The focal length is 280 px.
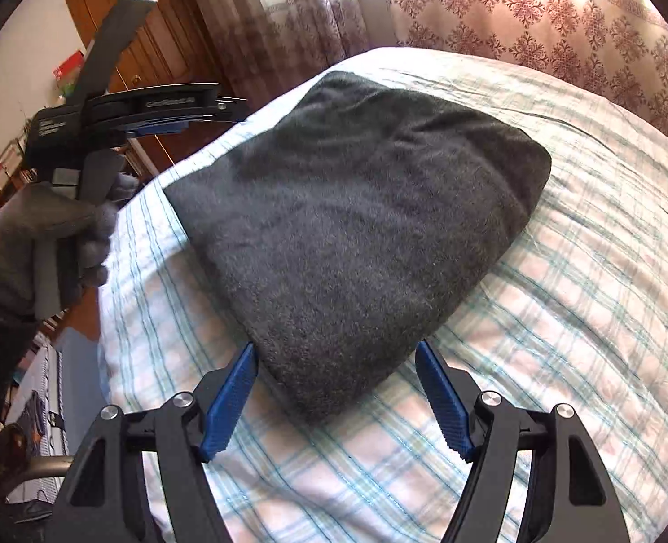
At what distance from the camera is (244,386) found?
0.316 feet

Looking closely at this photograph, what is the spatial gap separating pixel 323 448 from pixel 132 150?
6.391 ft

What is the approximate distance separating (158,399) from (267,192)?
17.3 centimetres

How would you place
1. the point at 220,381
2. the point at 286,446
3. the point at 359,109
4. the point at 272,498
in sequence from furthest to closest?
the point at 359,109 → the point at 286,446 → the point at 272,498 → the point at 220,381

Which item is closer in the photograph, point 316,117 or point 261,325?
point 261,325

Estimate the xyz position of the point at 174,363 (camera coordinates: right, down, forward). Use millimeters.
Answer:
(-116, 67, 171)

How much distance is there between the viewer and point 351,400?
0.398 ft

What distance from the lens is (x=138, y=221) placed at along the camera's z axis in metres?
0.33

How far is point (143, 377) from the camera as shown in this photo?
16.7cm

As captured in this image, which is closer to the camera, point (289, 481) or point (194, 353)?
point (289, 481)

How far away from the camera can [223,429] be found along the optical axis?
71mm

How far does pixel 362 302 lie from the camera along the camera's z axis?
13.7 cm

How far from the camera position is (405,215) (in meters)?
0.16

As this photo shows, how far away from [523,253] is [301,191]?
172mm

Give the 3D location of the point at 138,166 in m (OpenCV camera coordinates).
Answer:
(-1.283, -0.688, 1.388)

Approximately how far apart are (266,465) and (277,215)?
0.15 m

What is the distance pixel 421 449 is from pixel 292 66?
162.5 centimetres

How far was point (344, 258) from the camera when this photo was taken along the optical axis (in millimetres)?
151

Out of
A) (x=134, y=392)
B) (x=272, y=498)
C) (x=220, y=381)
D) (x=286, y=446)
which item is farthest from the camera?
(x=134, y=392)

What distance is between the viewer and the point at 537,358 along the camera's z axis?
13.1 cm

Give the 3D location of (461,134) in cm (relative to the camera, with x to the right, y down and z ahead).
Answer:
(9.8, -10.5, 17.8)

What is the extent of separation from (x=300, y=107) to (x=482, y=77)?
350 mm

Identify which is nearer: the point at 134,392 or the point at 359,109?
the point at 134,392
